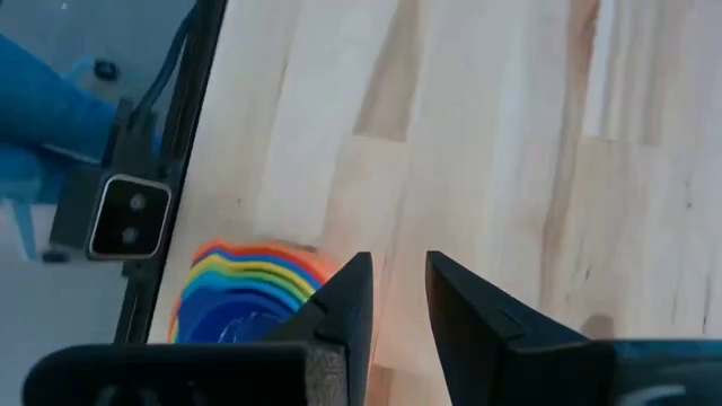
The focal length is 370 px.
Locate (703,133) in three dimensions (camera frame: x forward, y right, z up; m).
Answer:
(0.191, 0.178, 0.037)

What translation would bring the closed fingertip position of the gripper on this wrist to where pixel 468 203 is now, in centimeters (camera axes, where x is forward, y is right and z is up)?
(9.6, 4.7, 1.9)

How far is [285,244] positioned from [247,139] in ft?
0.232

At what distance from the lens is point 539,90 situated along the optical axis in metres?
0.206

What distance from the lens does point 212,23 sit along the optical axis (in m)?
0.242

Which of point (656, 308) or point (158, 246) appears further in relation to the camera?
point (158, 246)

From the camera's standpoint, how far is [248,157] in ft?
0.748

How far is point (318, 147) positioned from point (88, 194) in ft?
0.395

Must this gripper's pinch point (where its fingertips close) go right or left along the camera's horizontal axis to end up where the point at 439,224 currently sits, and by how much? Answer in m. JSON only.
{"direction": "right", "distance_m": 0.031}

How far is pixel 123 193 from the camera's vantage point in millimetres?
189

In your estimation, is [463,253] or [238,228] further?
[238,228]

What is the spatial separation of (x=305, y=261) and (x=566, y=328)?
0.116 meters

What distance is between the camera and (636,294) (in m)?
0.188

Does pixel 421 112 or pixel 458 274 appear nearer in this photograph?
pixel 458 274

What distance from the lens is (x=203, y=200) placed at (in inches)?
9.04

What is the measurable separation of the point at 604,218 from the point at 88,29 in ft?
4.836

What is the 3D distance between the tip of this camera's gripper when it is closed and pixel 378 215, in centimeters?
10.4

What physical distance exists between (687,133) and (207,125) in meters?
0.276

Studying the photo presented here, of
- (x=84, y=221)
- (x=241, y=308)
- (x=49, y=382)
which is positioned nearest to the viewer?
(x=49, y=382)

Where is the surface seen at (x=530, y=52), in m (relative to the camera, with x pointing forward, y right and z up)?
(0.209, 0.095, 0.087)

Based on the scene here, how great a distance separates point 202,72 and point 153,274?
0.436 feet

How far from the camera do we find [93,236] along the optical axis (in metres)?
0.178

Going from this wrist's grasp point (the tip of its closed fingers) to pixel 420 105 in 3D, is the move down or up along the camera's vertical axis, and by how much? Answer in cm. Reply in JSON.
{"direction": "up", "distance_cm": 7.7}

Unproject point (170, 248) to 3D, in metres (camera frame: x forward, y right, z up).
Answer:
(0.229, -0.123, -0.028)

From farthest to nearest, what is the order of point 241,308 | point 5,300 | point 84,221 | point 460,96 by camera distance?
point 5,300 > point 460,96 > point 84,221 > point 241,308

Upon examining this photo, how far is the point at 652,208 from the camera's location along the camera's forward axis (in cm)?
19.1

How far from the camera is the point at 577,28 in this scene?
207 mm
